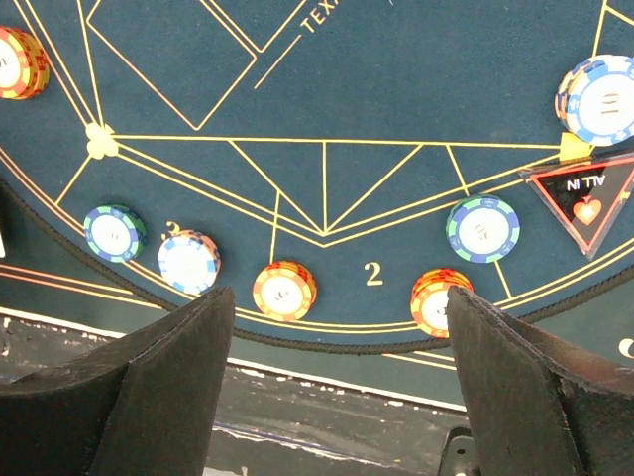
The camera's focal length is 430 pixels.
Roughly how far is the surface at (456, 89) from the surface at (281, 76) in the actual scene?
about 10.0 cm
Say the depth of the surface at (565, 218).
about 23.9 cm
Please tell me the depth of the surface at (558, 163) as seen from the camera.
about 23.7 cm
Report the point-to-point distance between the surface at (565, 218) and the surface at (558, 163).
about 3.2 cm
